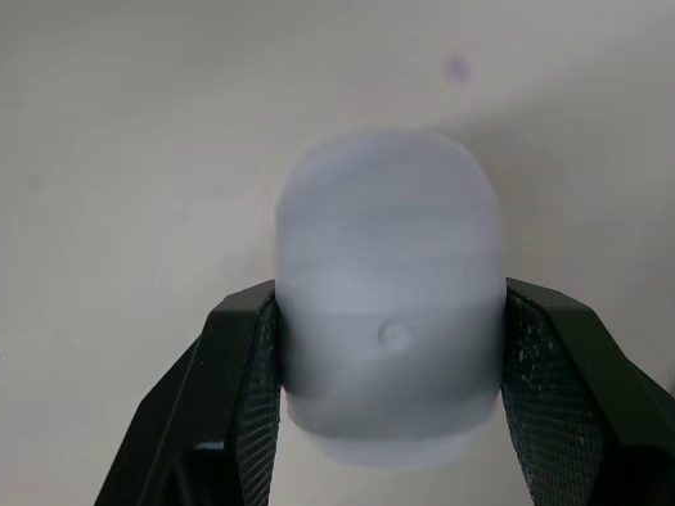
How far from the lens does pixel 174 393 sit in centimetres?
6.7

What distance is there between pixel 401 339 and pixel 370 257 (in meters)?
0.014

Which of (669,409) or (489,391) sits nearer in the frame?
(669,409)

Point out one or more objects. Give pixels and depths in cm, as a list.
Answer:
- translucent white lid [387, 238]: 7.9 cm

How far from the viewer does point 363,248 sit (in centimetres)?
7.9

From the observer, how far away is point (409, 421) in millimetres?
82

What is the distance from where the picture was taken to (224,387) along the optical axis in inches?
2.52

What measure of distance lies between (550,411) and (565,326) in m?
0.012

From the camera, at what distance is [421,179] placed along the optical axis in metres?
0.084

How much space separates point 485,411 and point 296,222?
0.046 metres

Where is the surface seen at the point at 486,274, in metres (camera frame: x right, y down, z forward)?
(0.025, 0.004, 0.083)

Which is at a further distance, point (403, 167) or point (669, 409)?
point (403, 167)

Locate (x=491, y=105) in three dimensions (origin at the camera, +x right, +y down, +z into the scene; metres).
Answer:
(0.039, -0.037, 0.126)

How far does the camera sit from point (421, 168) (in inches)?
3.38

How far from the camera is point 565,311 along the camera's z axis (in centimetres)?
7.3

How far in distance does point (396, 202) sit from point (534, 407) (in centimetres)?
3.8

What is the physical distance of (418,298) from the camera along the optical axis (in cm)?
7.8
